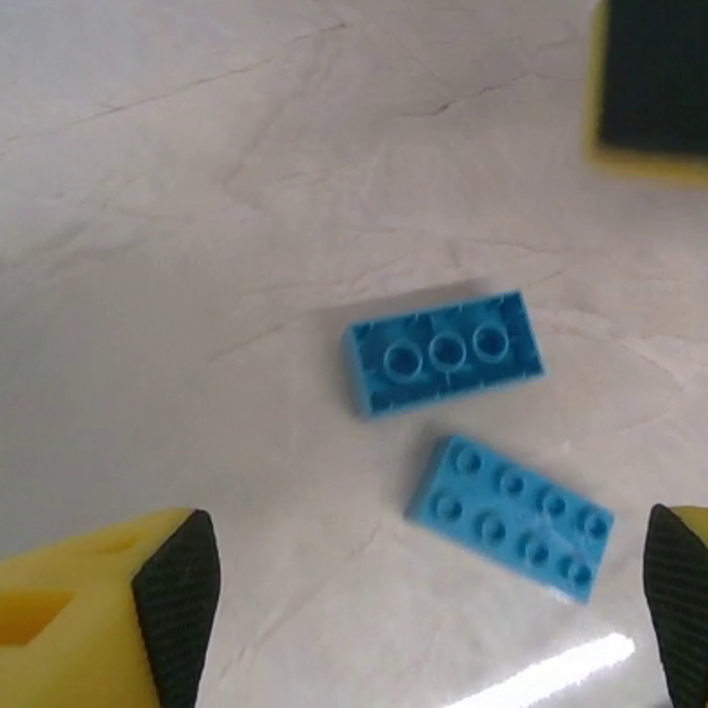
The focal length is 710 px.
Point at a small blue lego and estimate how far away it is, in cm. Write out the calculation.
Location: (477, 497)
Endpoints: (427, 472), (600, 559)
Size in pixels = √((600 - 427)² + (559 - 472)²) = 194 px
Actual size ≈ 6.5 cm
Distance from the camera = focal length × actual size / size in pixels = 710 × 6.5 / 194 = 23.8 cm
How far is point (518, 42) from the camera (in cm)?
31.2
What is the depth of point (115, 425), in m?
0.23
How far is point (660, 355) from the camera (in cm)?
28.4
